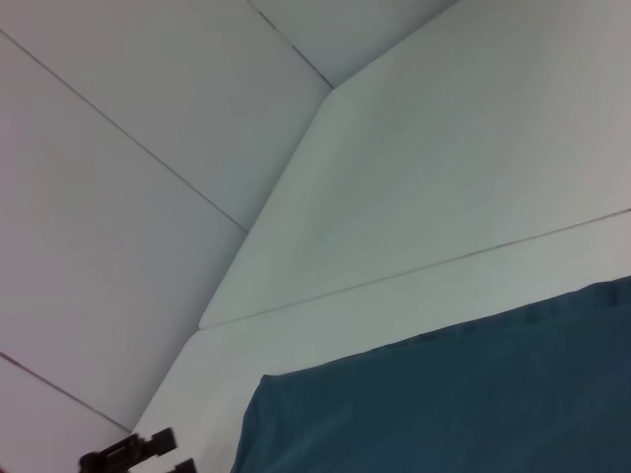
* **viewer distance to point (x=265, y=187):** 109.5 centimeters
* **point (x=290, y=424) depth (from camera):** 54.6 centimeters
* **camera-to-point (x=155, y=113) distance:** 98.6 centimeters
